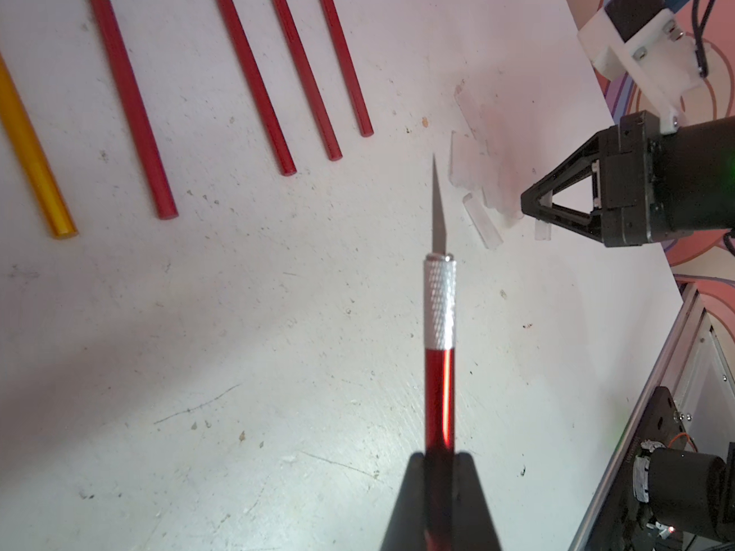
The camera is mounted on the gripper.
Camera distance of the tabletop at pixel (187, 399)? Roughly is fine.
18 cm from the camera.
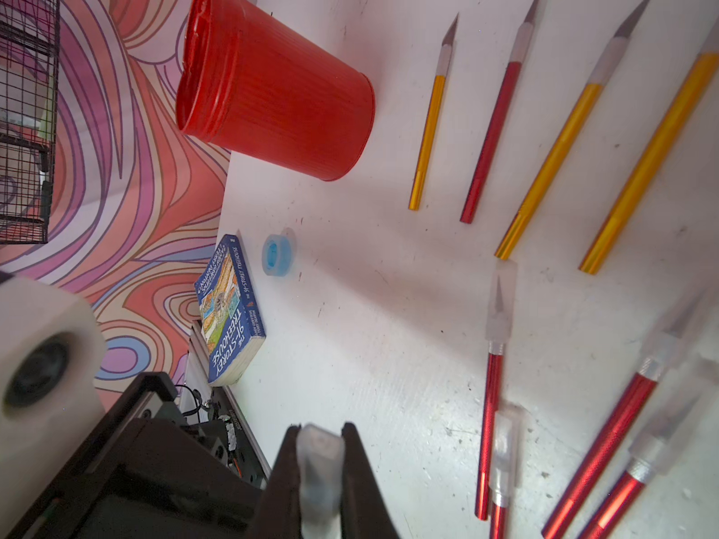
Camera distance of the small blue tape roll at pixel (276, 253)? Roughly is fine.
39 cm from the camera.
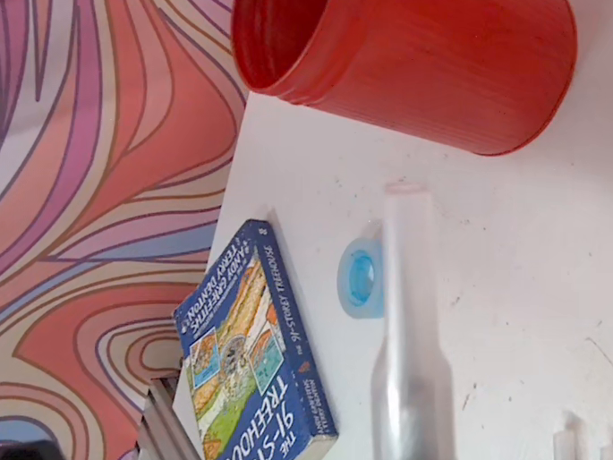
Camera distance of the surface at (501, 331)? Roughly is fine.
33 cm from the camera.
